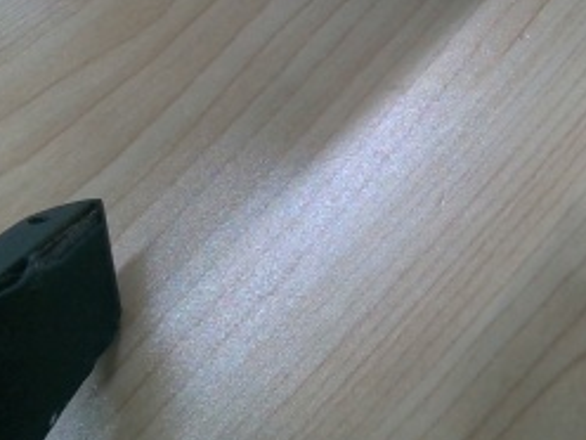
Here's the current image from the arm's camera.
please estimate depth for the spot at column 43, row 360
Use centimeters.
7.0
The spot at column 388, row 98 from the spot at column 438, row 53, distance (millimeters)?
18
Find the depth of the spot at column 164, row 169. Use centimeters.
11.2
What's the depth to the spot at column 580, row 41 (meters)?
0.121
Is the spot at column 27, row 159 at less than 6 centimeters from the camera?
no
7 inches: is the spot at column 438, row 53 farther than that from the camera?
no
